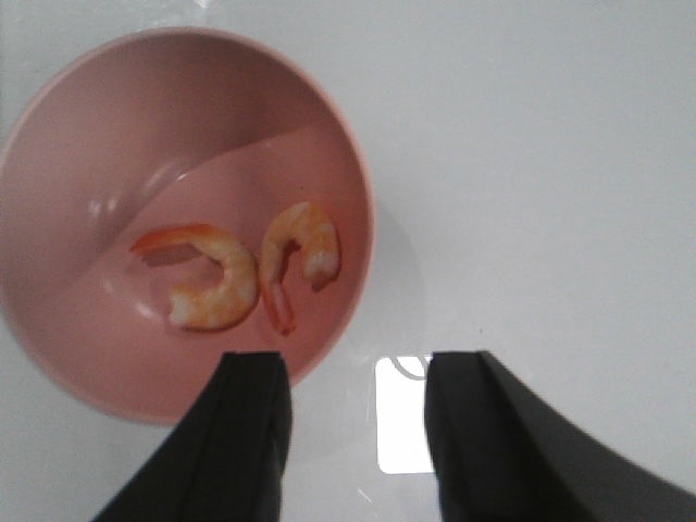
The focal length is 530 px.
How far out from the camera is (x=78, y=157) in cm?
20.9

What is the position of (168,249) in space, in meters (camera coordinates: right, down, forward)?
(-0.080, 0.000, 0.231)

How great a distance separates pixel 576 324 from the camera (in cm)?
24.3

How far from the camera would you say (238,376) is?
99mm

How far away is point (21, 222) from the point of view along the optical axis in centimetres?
19.5

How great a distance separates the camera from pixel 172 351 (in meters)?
0.217

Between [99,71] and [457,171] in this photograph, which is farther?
[457,171]

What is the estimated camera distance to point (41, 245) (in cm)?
20.2

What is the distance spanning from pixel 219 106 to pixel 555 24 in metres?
0.157

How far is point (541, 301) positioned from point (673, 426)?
0.081 meters

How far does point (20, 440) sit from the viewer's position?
0.238 m

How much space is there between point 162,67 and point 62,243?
7.9cm

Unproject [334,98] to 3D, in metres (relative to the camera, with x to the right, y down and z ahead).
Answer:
(-0.008, -0.069, 0.244)

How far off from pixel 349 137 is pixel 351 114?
2.51 inches

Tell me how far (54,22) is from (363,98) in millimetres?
143

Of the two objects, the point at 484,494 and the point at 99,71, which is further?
the point at 99,71

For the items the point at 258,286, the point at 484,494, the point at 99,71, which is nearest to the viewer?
the point at 484,494

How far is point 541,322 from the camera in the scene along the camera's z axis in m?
0.243

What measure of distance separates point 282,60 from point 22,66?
0.139m

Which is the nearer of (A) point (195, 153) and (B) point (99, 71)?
(B) point (99, 71)

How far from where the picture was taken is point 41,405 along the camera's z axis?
23.9 centimetres

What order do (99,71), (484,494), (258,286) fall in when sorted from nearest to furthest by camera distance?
1. (484,494)
2. (99,71)
3. (258,286)

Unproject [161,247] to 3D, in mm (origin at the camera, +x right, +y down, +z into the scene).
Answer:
(-82, -1, 230)
